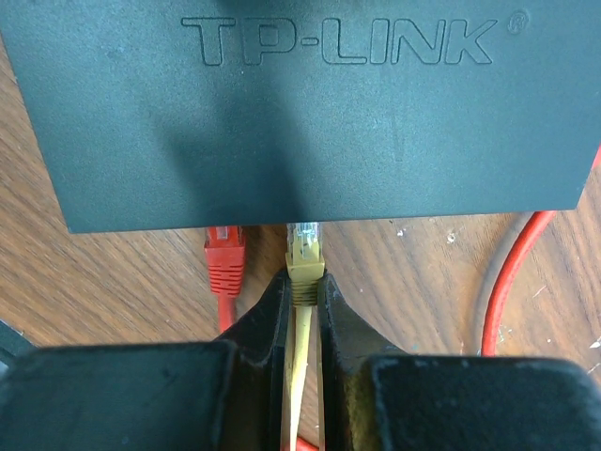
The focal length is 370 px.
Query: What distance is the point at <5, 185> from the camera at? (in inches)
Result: 4.7
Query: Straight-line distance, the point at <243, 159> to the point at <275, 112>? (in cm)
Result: 1.5
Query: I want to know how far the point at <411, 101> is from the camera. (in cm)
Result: 9.7
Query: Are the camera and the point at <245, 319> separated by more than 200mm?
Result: no
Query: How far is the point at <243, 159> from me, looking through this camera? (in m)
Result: 0.098
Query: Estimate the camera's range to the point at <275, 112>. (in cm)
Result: 9.3
